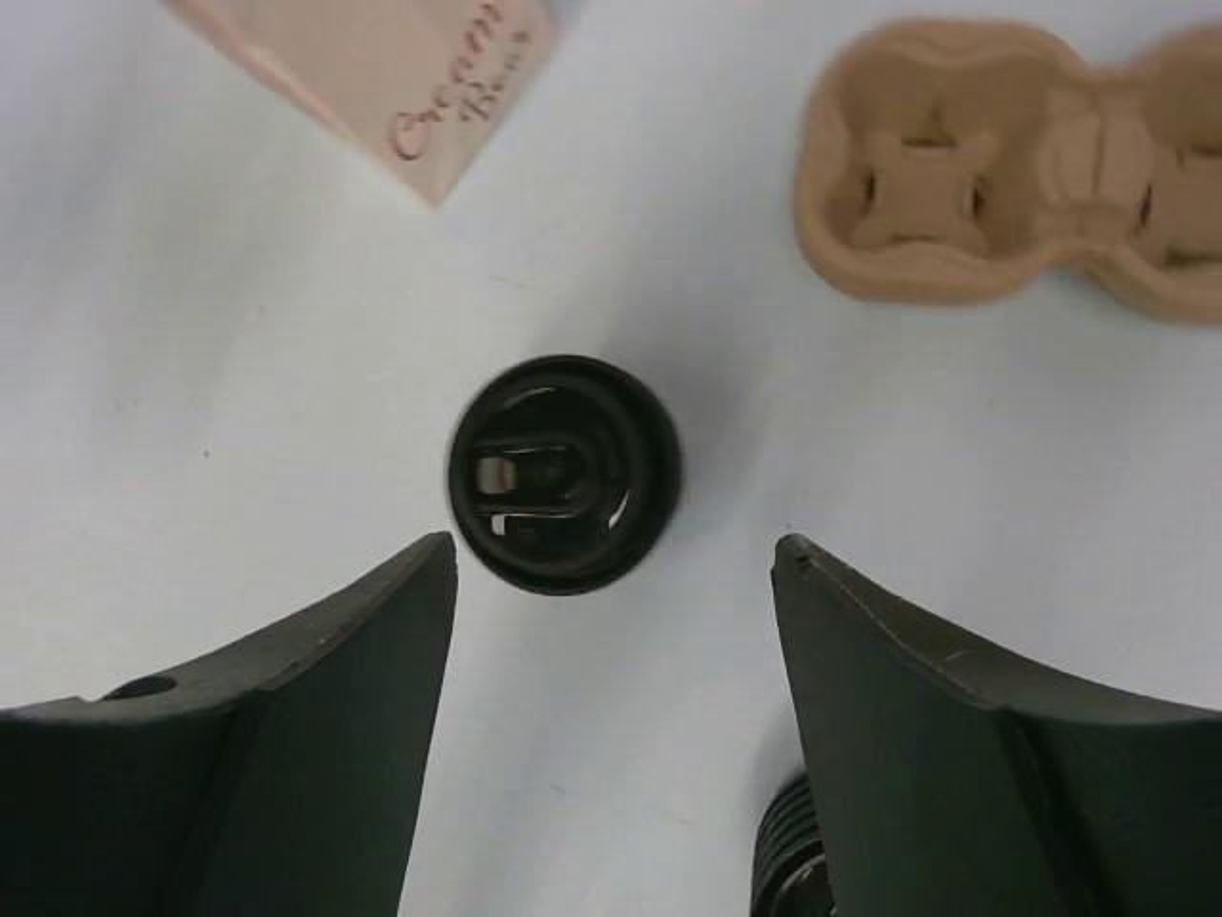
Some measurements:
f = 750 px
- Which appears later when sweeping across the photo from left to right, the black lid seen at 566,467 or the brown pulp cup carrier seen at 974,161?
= the brown pulp cup carrier
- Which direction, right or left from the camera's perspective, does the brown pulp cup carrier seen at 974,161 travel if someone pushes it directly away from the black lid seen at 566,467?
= right
